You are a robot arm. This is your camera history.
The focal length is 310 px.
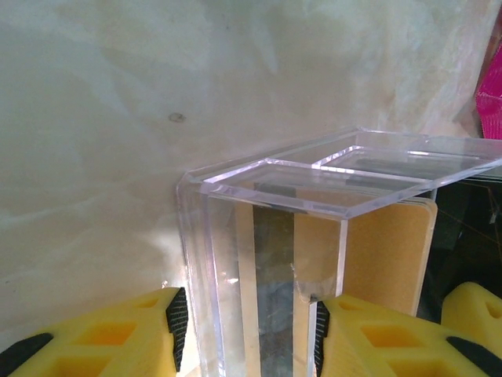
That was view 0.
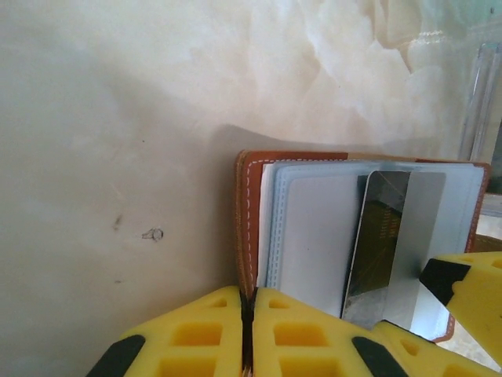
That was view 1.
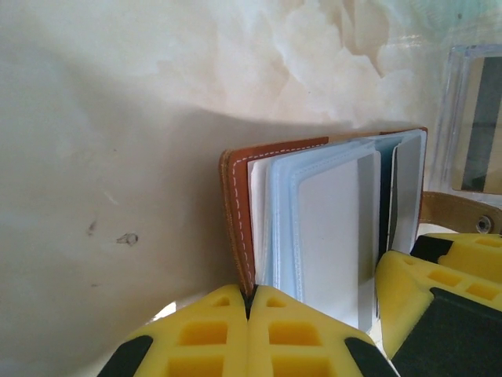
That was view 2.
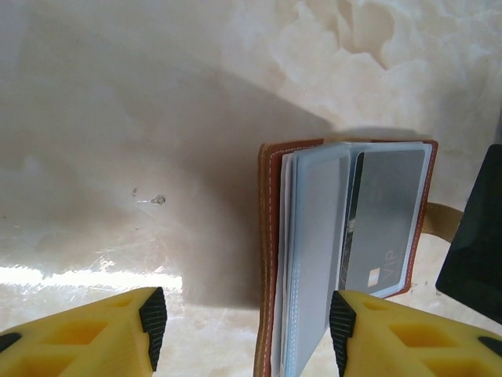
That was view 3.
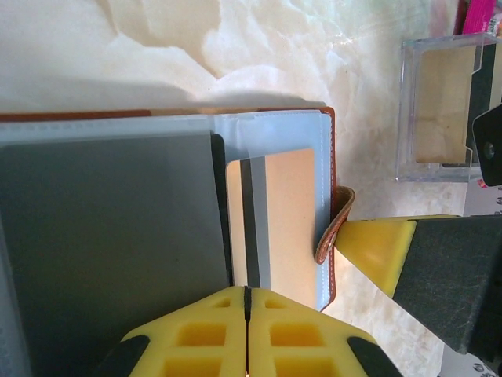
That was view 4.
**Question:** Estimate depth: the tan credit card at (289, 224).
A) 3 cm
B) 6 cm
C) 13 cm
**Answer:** C

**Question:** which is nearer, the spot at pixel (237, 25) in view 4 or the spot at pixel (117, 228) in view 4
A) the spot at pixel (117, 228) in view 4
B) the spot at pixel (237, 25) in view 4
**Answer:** A

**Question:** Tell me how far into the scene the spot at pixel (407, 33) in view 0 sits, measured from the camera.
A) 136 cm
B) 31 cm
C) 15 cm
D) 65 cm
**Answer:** C

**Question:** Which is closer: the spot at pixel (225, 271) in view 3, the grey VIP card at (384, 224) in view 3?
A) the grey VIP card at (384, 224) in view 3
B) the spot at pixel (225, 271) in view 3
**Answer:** B

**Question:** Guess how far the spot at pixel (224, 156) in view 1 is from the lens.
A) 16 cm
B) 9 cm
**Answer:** B

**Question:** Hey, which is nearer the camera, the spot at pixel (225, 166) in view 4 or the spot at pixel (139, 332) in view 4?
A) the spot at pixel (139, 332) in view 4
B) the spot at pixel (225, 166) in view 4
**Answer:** A

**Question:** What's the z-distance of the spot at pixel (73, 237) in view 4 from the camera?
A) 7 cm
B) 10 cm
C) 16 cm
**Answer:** A

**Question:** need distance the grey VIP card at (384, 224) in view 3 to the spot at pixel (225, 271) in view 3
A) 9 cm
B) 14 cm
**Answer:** A

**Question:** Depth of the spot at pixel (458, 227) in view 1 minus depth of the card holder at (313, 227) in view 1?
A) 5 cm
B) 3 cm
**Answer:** A

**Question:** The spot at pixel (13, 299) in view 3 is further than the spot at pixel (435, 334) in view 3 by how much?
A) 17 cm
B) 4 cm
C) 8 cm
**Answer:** B

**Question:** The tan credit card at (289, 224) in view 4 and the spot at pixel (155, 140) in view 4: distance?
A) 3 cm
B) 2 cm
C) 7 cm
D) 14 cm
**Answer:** C

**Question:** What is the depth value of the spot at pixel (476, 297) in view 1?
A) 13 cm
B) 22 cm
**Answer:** A

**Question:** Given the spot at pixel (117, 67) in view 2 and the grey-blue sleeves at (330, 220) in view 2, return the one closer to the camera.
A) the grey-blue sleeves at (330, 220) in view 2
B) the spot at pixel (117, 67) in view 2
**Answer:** B

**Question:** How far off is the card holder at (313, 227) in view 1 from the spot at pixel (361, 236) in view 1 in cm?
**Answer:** 3 cm

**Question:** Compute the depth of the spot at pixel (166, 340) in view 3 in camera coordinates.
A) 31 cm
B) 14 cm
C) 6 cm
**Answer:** B

